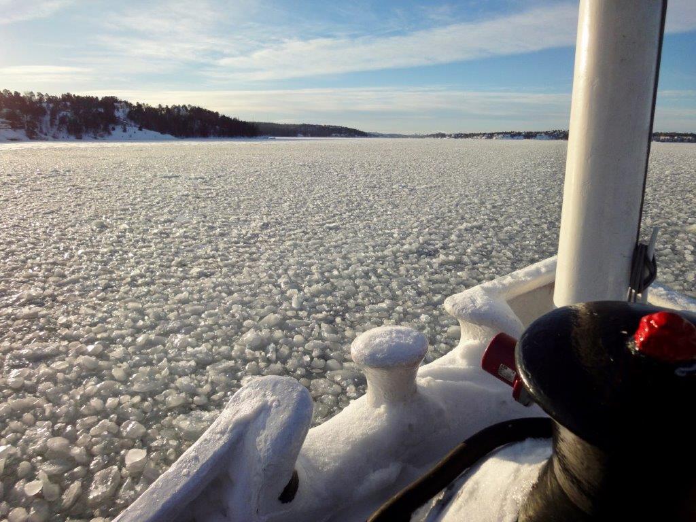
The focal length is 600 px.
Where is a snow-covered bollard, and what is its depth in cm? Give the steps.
Position in the image: (389, 361)
Edge pixels: (385, 402), (393, 326)
Size in pixels = sqrt((393 - 385)**2 + (402 - 326)**2) = 76 px
Actual size ~ 25.0 cm
Depth = focal length * actual size / size in pixels = 600 * 25.0 / 76 = 197.4 cm
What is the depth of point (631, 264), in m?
2.203
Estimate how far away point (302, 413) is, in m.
1.698
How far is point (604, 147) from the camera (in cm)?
209.7
